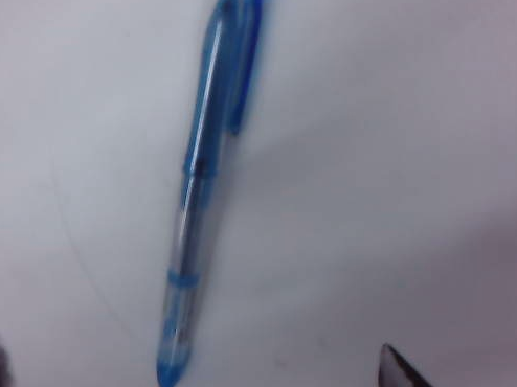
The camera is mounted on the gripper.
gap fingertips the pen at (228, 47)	83 mm
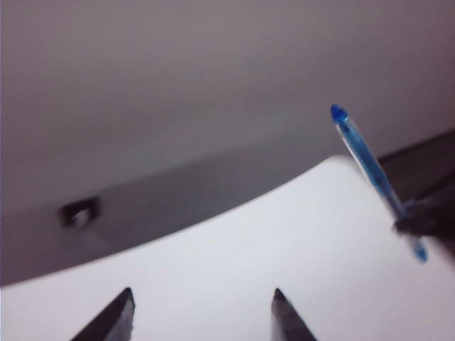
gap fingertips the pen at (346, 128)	167 mm
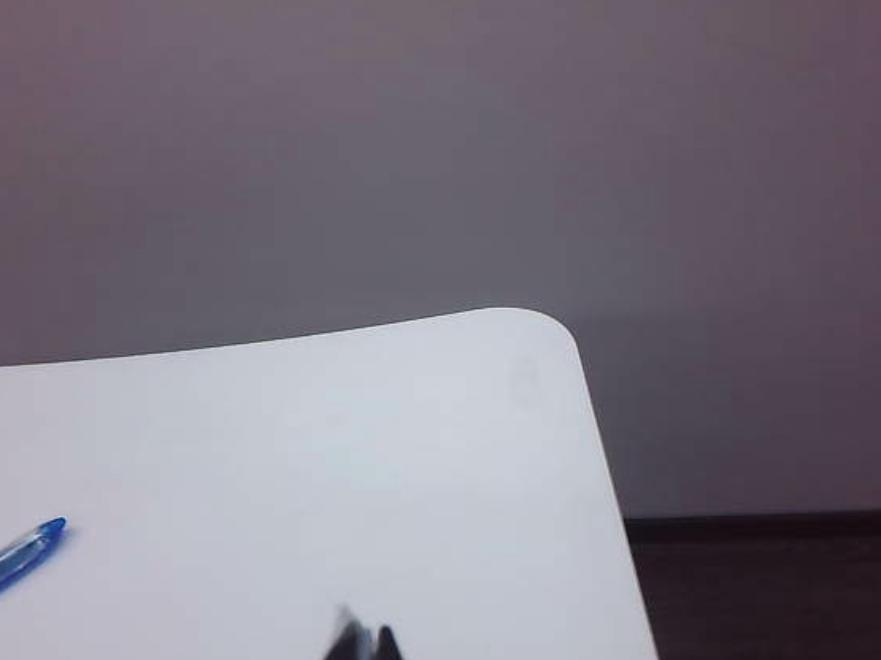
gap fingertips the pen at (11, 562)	329 mm
